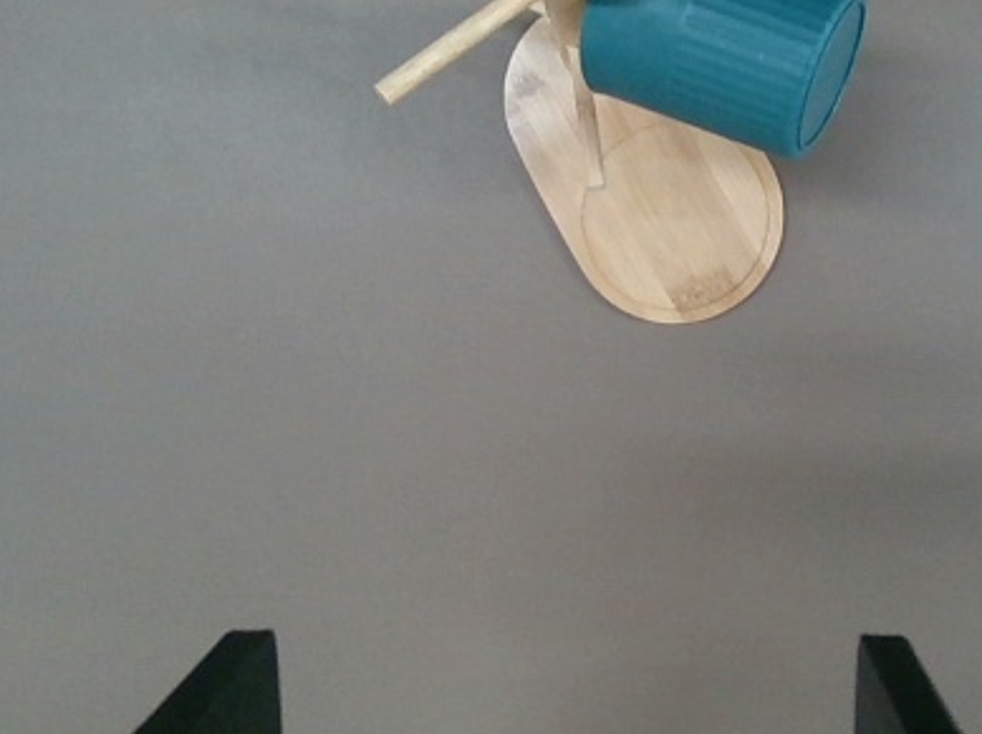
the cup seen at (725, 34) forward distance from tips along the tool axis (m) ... 0.224
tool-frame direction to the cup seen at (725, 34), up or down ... up
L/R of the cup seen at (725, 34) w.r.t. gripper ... right
